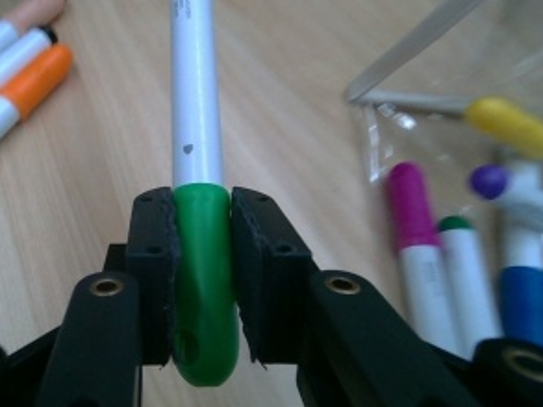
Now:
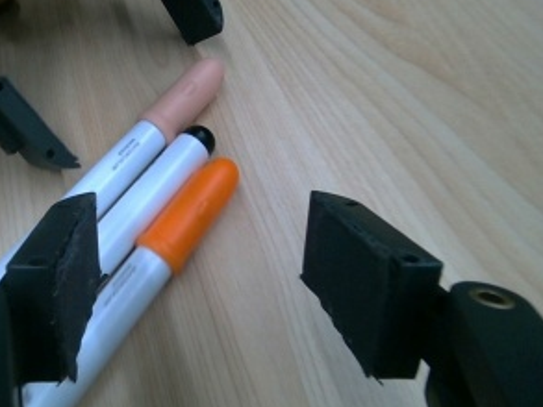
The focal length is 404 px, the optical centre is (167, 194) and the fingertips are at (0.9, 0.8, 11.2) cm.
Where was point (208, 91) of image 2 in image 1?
[54, 4]
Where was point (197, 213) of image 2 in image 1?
[40, 74]
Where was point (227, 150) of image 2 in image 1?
[71, 48]
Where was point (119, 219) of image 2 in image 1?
out of view
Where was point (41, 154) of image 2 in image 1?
out of view
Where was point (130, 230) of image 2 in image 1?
out of view
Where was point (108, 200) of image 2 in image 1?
out of view
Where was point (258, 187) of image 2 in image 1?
[92, 70]
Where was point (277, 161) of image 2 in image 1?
[108, 54]
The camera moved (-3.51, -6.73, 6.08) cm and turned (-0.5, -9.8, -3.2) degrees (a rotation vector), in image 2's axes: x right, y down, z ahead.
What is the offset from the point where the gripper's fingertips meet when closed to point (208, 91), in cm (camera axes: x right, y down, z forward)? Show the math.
In image 1: (54, 4)
Lens distortion: small
With the camera's turn undone = (54, 4) rotated by (0.5, 9.8, 3.2) degrees = (136, 1)
Parallax in y = 1 - 91 = -90 px
Pixels from centre = 1 - 194 = -193 px
Depth = (focal length * move down - pixels from centre * move ahead) / parallax = (404 * (-6.73) - (-193) * 6.08) / (-90) = (-2718.92 - (-1173.44)) / (-90) = -1545.48 / (-90) = 17.2 cm
Right of the camera = (x - centre x) * depth / focal length = (208 - 167) * 17.2 / 404 = 1.7 cm
Down from the camera = (y - centre y) * depth / focal length = (91 - 194) * 17.2 / 404 = -4.4 cm
From the fingertips = (right, down, depth) - fingertips = (1.7, -4.4, 17.2) - (0.9, 0.8, 11.2) = (0.8, -5.2, 6.0) cm
Between the fingers? no
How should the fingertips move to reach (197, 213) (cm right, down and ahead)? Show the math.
In image 1: (40, 74)
Lens distortion: small
With the camera's turn undone = (40, 74) rotated by (0.5, 9.8, 3.2) degrees = (119, 70)
Parallax in y = 70 - 213 = -143 px
Pixels from centre = 70 - 194 = -124 px
Depth = (focal length * move down - pixels from centre * move ahead) / parallax = (404 * (-6.73) - (-124) * 6.08) / (-143) = (-2718.92 - (-753.92)) / (-143) = -1965 / (-143) = 13.7 cm
Right of the camera = (x - centre x) * depth / focal length = (197 - 167) * 13.7 / 404 = 1.0 cm
Down from the camera = (y - centre y) * depth / focal length = (213 - 194) * 13.7 / 404 = 0.6 cm
From the fingertips = (right, down, depth) - fingertips = (1.0, 0.6, 13.7) - (0.9, 0.8, 11.2) = (0.1, -0.2, 2.5) cm
Between the fingers? no
